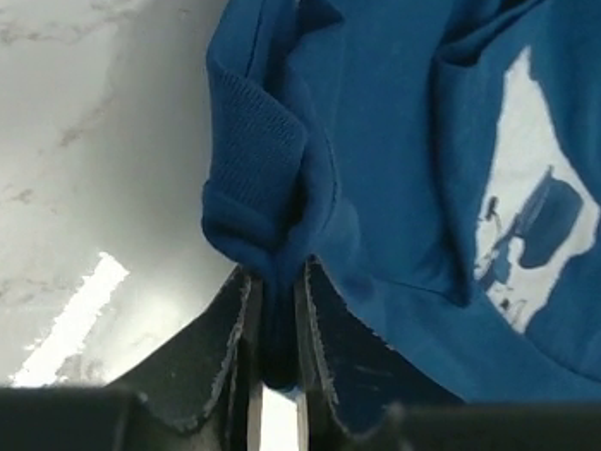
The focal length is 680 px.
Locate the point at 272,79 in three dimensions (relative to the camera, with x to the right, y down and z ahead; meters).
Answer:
(-0.009, -0.045, 0.207)

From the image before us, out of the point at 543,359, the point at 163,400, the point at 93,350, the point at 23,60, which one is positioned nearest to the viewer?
the point at 163,400

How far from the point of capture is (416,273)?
30.7cm

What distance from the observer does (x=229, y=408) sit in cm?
9.1

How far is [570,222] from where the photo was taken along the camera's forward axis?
0.425 metres

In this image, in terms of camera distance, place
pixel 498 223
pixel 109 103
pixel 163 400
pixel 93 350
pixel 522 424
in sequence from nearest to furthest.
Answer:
pixel 522 424 < pixel 163 400 < pixel 109 103 < pixel 93 350 < pixel 498 223

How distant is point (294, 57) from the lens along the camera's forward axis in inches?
8.15

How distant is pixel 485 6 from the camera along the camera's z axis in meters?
0.267

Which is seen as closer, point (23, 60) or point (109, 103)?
point (23, 60)

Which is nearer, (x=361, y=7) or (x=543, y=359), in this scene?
(x=361, y=7)

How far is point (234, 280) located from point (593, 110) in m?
0.306

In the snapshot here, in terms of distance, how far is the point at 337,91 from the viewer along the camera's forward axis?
0.748 ft

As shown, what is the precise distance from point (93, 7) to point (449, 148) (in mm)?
163

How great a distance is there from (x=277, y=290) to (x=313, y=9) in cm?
10.9

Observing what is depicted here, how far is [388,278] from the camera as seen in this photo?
29.4 cm

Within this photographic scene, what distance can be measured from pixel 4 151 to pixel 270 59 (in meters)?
0.084

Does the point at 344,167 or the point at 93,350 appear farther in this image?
the point at 344,167

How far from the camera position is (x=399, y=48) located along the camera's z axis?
0.247 m

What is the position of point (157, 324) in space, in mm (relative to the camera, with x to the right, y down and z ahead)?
(-48, 33, 224)

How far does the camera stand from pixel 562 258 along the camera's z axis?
439 millimetres

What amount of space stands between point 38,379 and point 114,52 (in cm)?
9.9

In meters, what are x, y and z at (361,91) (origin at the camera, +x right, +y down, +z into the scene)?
(0.022, -0.049, 0.242)

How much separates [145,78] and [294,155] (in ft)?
0.188
